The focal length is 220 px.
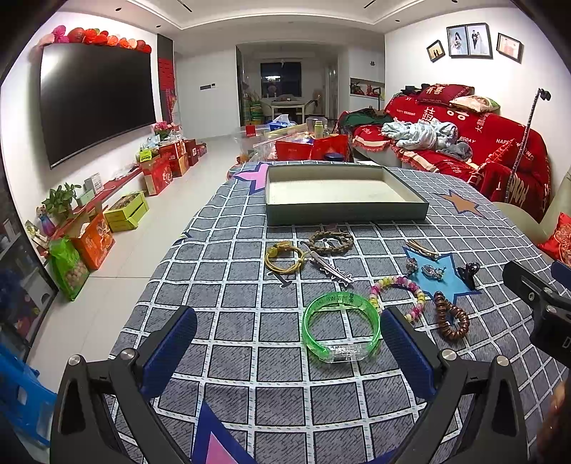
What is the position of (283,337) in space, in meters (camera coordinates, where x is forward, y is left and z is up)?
(0.189, 0.004, -0.085)

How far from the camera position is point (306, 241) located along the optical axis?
1.009 ft

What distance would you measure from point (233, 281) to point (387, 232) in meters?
0.239

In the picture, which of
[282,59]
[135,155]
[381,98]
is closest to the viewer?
[135,155]

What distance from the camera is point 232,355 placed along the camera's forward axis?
173 mm

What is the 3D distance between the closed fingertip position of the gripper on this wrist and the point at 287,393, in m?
0.083

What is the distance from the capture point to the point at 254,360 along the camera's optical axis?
0.170 metres

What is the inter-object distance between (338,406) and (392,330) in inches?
3.87

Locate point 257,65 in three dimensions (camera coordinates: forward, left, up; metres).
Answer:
(4.289, 0.794, 4.651)

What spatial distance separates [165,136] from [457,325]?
3.268m

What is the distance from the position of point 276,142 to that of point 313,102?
17.446 ft

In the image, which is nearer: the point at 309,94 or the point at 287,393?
the point at 287,393

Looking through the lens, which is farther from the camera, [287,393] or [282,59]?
[282,59]

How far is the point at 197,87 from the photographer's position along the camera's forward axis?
3592 millimetres

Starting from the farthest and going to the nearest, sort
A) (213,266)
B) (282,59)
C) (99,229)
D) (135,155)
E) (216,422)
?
1. (282,59)
2. (135,155)
3. (99,229)
4. (213,266)
5. (216,422)

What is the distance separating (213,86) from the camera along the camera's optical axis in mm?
3664

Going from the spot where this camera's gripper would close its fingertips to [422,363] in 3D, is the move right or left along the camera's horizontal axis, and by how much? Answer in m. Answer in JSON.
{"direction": "right", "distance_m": 0.048}

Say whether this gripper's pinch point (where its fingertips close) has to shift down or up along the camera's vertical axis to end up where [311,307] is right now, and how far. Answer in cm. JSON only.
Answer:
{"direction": "down", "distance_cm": 2.5}

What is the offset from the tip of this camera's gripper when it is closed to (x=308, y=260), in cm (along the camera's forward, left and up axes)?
(14.6, -2.6, 1.5)

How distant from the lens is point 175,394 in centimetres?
13.6

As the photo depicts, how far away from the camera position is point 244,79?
14.665ft

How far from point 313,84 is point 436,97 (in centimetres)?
429.3

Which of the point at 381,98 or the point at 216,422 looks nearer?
the point at 216,422

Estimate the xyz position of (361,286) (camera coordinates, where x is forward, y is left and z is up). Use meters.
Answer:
(0.237, -0.083, -0.047)

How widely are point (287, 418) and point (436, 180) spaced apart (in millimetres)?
700

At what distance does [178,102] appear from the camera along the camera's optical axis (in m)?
3.677

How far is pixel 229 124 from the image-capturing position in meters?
4.249
